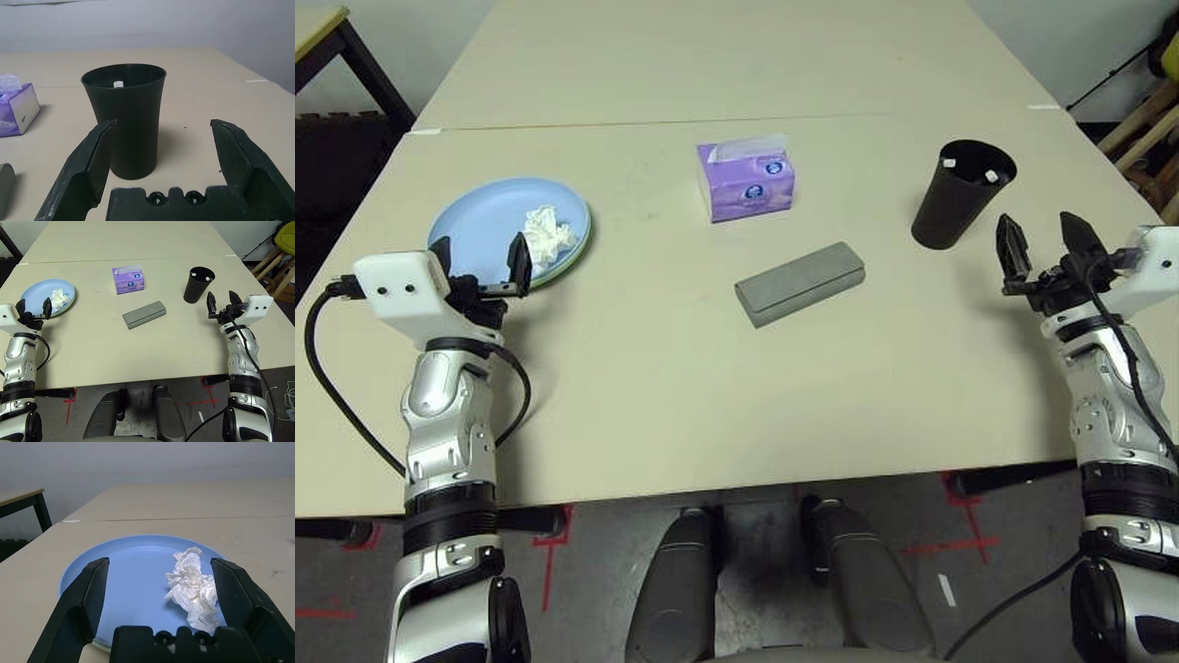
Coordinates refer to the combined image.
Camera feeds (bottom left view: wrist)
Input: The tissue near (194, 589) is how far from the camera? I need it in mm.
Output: From the viewpoint of this photo, the tissue near (194, 589) is 166 mm away.
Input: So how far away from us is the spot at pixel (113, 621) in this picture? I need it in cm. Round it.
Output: The camera sees the spot at pixel (113, 621) at a depth of 17 cm.
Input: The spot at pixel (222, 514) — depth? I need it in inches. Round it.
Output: The spot at pixel (222, 514) is at a depth of 18 in.
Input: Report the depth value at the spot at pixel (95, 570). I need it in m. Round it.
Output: The spot at pixel (95, 570) has a depth from the camera of 0.10 m.
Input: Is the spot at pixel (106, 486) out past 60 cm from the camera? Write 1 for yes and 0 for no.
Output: 1
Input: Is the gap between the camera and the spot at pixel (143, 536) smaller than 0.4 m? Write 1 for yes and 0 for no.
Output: 1
